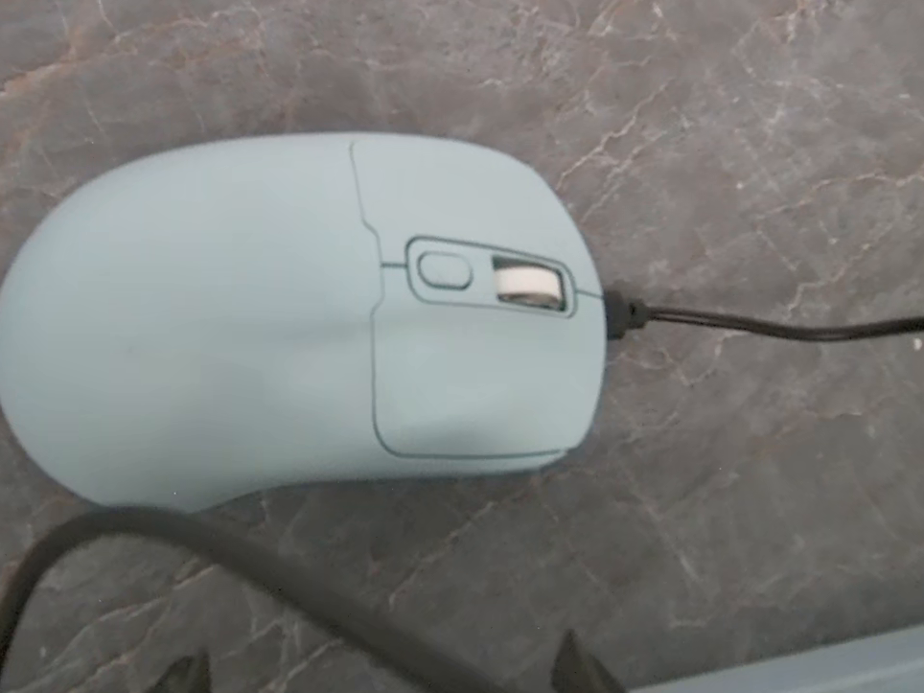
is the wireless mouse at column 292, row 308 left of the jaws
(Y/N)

Y.

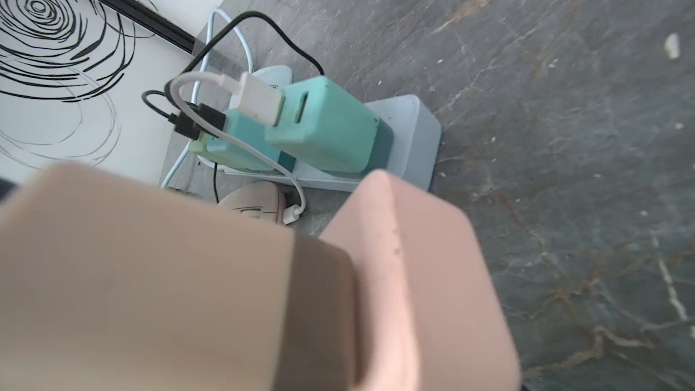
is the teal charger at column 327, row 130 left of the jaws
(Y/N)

Y.

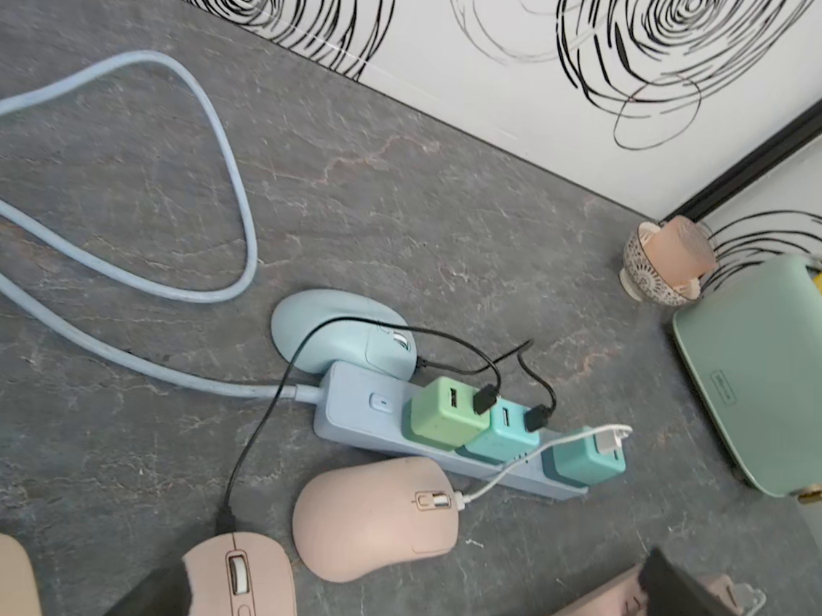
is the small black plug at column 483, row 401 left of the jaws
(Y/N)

N.

